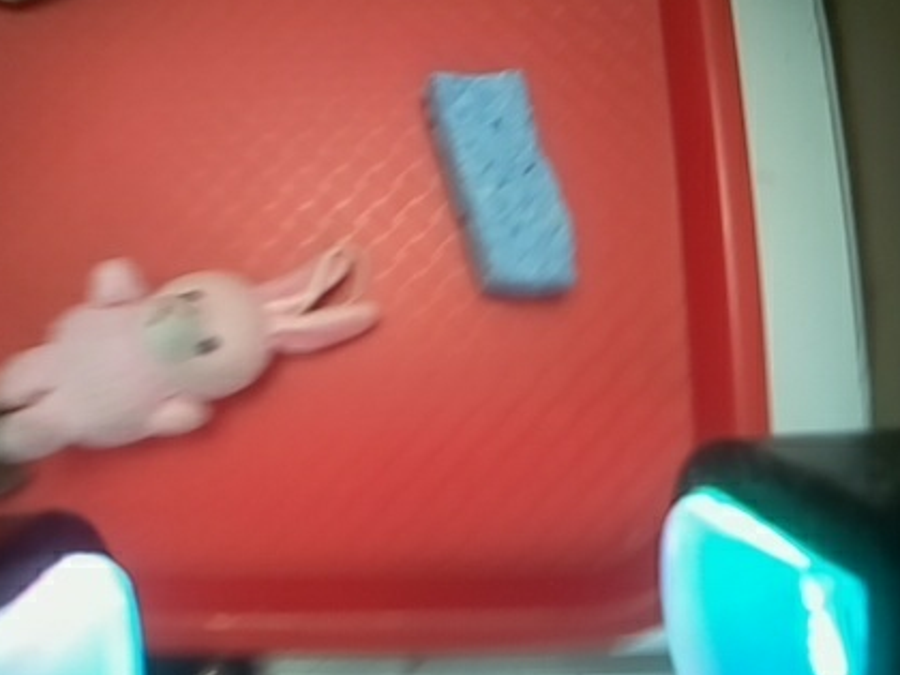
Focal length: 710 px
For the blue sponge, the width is 0.03 m.
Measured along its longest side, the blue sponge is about 0.07 m.
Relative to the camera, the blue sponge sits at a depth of 0.20 m.
